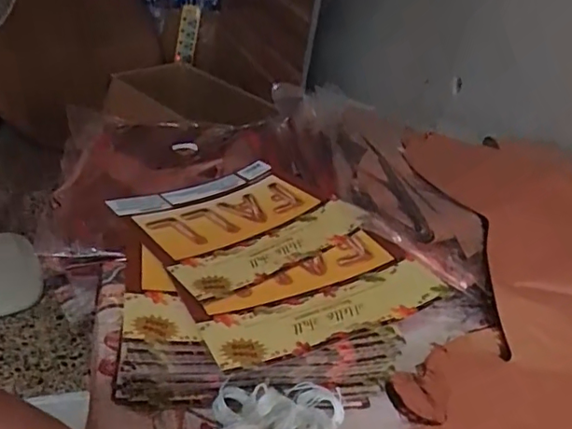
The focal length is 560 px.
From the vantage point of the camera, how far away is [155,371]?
1.210ft

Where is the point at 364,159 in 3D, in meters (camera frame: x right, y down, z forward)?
(0.079, -0.057, 0.584)

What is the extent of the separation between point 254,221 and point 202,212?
0.049 m

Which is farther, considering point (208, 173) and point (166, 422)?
point (208, 173)

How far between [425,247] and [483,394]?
0.128m

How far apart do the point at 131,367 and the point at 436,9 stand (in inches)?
38.28

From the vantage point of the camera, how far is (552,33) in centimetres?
122.6

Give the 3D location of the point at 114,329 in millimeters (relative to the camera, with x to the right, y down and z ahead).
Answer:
(-146, 98, 461)

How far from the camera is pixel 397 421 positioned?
1.407 ft

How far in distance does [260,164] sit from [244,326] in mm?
244

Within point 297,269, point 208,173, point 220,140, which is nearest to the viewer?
point 297,269

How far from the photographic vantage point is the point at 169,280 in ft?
1.374

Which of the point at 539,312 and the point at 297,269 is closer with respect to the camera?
the point at 297,269

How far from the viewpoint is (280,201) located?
0.545m

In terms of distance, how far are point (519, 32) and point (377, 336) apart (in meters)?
1.004

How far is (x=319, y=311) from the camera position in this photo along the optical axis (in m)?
0.422

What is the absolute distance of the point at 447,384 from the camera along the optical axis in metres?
0.455

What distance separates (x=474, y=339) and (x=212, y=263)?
24.3 cm

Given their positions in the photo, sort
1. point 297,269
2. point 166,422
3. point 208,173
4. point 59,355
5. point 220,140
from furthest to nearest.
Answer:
point 59,355 → point 220,140 → point 208,173 → point 297,269 → point 166,422

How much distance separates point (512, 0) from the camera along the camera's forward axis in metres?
1.140

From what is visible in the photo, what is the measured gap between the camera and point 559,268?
21.89 inches

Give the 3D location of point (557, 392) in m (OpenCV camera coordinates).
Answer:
(0.218, 0.144, 0.471)

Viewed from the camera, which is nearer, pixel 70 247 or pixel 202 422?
pixel 202 422
